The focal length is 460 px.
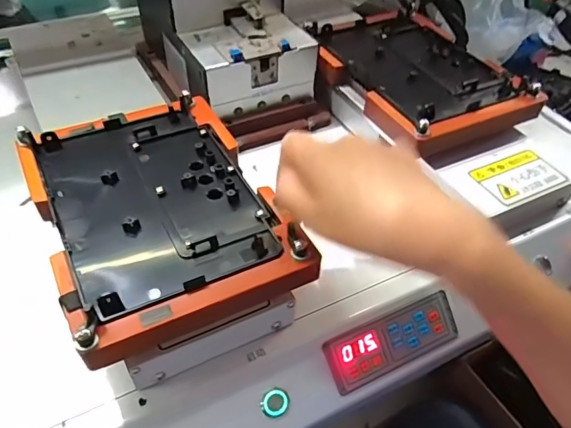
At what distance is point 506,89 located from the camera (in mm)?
464

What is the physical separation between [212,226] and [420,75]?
284 millimetres

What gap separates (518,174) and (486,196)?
0.053m

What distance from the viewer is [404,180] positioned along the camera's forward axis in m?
0.257

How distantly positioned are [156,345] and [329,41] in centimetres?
38.6

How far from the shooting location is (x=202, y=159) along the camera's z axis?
1.234 ft

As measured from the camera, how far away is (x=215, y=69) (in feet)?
1.458

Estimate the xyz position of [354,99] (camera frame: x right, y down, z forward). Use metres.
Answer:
(0.070, -0.113, 0.489)

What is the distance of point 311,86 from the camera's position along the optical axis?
20.15 inches

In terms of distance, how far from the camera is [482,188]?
1.356ft

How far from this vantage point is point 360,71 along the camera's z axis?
1.562ft

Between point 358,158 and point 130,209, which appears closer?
point 358,158

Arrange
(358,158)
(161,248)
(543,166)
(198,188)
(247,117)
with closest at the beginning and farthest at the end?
(358,158) < (161,248) < (198,188) < (543,166) < (247,117)

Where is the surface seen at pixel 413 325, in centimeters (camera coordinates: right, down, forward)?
(10.3, 9.1, 36.1)

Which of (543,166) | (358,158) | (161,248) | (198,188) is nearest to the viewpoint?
(358,158)

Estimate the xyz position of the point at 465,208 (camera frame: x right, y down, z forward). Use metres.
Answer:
(0.098, -0.001, 0.252)

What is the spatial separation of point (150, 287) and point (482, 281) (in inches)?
7.71

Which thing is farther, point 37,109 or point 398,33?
point 398,33

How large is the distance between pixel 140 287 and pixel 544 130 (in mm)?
480

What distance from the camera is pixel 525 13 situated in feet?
2.441

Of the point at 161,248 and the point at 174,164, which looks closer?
the point at 161,248

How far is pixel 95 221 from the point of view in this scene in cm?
32.3

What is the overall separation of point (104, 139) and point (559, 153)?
1.535 feet
